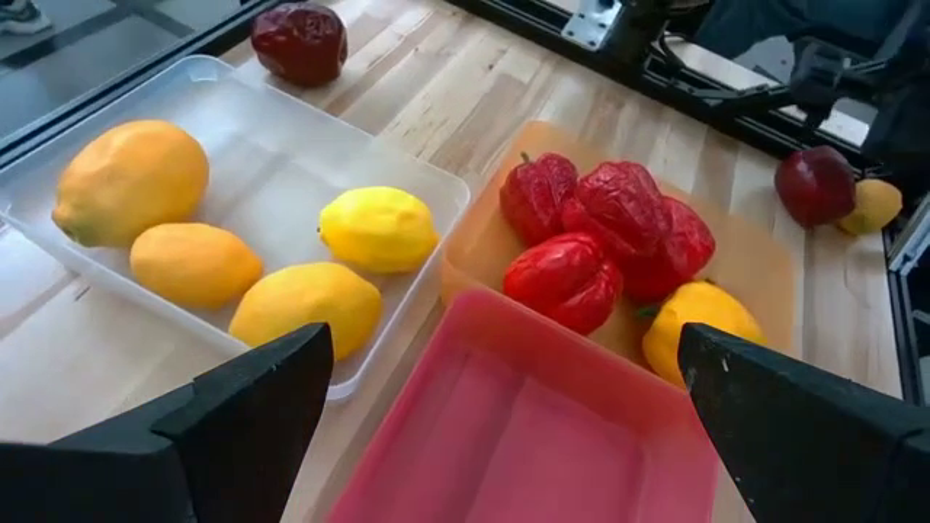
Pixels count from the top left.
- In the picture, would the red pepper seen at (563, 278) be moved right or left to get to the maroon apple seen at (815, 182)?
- Right.
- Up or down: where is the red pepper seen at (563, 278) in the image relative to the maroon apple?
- Down.
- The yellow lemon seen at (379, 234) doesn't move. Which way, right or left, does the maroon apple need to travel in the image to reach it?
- Left.
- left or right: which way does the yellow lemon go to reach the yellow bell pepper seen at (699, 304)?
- Right.
